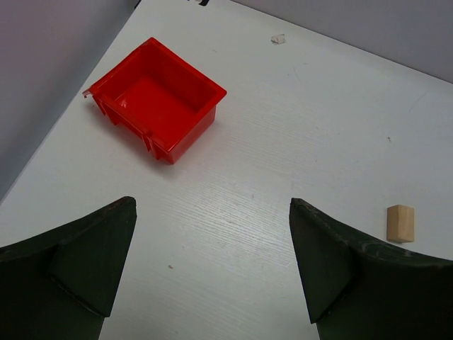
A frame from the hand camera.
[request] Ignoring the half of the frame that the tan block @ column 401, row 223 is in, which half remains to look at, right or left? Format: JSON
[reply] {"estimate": "left"}
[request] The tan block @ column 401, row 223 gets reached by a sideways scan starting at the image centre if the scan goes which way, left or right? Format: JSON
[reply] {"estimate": "right"}
